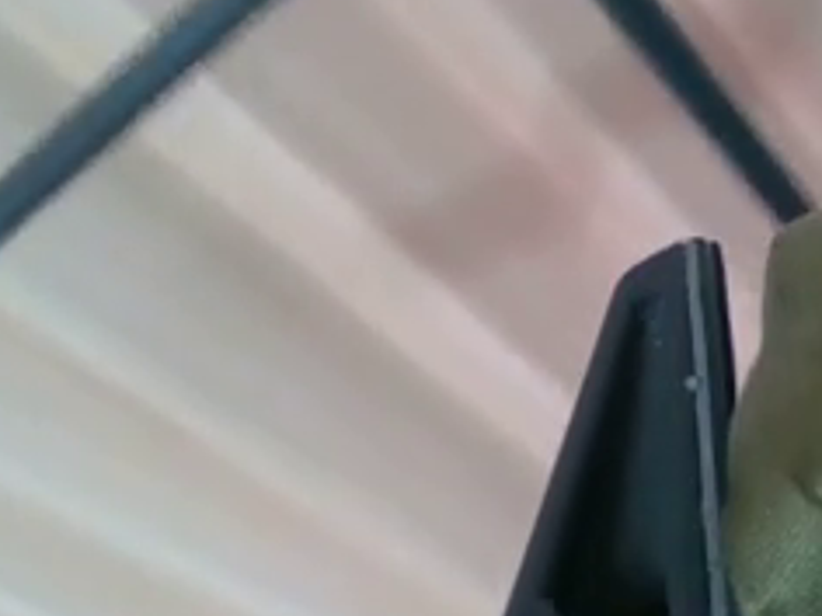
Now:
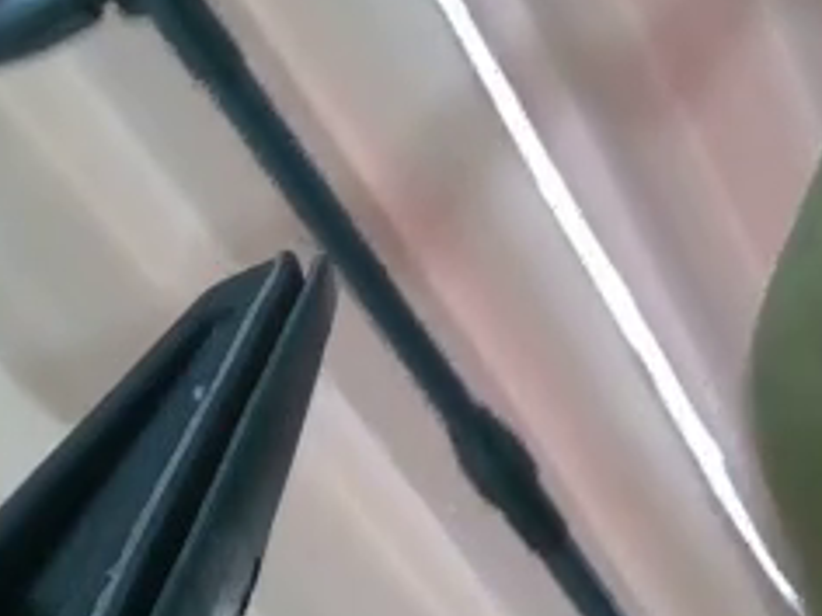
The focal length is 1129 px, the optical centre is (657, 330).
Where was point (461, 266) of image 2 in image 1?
[811, 89]
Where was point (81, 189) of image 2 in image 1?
[432, 45]
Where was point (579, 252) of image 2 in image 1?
out of view
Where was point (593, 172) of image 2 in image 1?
out of view
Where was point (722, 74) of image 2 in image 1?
out of view
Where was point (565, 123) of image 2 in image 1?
out of view
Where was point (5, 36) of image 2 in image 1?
out of view
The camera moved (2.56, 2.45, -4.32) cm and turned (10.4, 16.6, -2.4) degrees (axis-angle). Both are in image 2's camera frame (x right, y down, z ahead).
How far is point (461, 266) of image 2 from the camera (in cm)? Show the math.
Same point in image 1: (811, 89)
Lens distortion: small
With the camera's turn undone = (811, 89) rotated by (-10.4, -16.6, 2.4) degrees = (487, 298)
Disparity in y = 298 - 266 = 32 px
Pixels from centre = 298 - 330 = -32 px
Depth = (focal length * move down - pixels from centre * move ahead) / disparity = (1129 * 2.45 - (-32) * (-4.32)) / 32 = (2766.05 - 138.24) / 32 = 2627.81 / 32 = 82.1 cm
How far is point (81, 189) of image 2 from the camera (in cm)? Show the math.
Same point in image 1: (432, 45)
Lens distortion: small
With the camera's turn undone = (432, 45) rotated by (-10.4, -16.6, 2.4) degrees = (82, 222)
Disparity in y = 222 - 189 = 33 px
Pixels from centre = 222 - 330 = -108 px
Depth = (focal length * move down - pixels from centre * move ahead) / disparity = (1129 * 2.45 - (-108) * (-4.32)) / 33 = (2766.05 - 466.56) / 33 = 2299.49 / 33 = 69.7 cm
